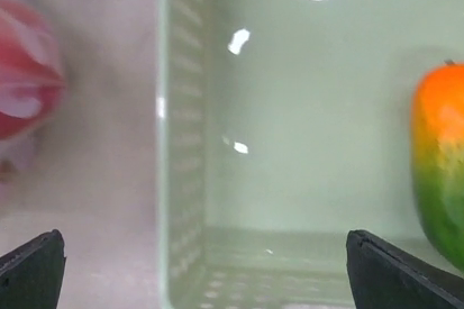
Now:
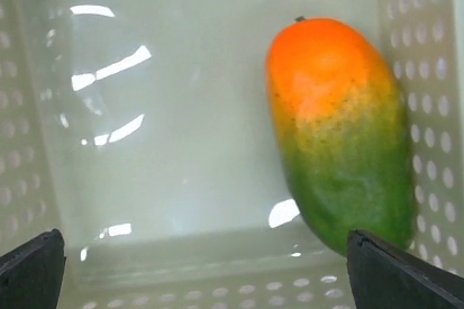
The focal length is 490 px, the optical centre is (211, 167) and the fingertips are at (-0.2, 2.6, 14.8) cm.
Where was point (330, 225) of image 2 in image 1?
[454, 234]
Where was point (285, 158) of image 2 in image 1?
[419, 174]
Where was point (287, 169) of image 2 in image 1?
[417, 183]
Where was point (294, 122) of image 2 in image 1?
[436, 143]
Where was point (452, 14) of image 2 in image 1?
out of view
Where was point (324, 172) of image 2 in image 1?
[455, 188]
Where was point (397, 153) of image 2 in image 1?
out of view
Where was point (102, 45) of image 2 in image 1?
[270, 61]
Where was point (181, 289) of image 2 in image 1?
[300, 275]
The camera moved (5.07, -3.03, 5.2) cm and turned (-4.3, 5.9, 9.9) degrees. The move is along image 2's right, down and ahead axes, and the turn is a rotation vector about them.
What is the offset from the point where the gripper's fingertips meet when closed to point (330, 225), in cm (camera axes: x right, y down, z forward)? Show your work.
In image 1: (454, 234)
Lens distortion: small
Without the rotation = (454, 234) rotated by (4.3, -5.9, -9.9) degrees = (398, 158)
Disparity in x = 398 - 330 = 68 px
Pixels from centre = 398 - 211 = 187 px
Depth = (focal length * move right - pixels from centre * move ahead) / disparity = (490 * 5.07 - 187 * 5.2) / 68 = (2484.3 - 972.4) / 68 = 1511.9 / 68 = 22.2 cm
Right of the camera = (x - centre x) * depth / focal length = (330 - 211) * 22.2 / 490 = 5.4 cm
Down from the camera = (y - centre y) * depth / focal length = (225 - 167) * 22.2 / 490 = 2.6 cm
From the fingertips = (right, down, depth) - fingertips = (5.4, 2.6, 22.2) - (-0.2, 2.6, 14.8) = (5.6, 0.0, 7.4) cm
Between the fingers? no
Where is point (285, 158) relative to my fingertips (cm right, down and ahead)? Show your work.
In image 1: (419, 174)
Lens distortion: small
Without the rotation = (419, 174) rotated by (4.3, -5.9, -9.9) degrees = (358, 107)
Disparity in x = 358 - 285 = 73 px
Pixels from centre = 358 - 211 = 147 px
Depth = (focal length * move right - pixels from centre * move ahead) / disparity = (490 * 5.07 - 147 * 5.2) / 73 = (2484.3 - 764.4) / 73 = 1719.9 / 73 = 23.6 cm
Right of the camera = (x - centre x) * depth / focal length = (285 - 211) * 23.6 / 490 = 3.6 cm
Down from the camera = (y - centre y) * depth / focal length = (158 - 167) * 23.6 / 490 = -0.4 cm
From the fingertips = (right, down, depth) - fingertips = (3.6, -0.4, 23.6) - (-0.2, 2.6, 14.8) = (3.8, -3.0, 8.8) cm
Between the fingers? no
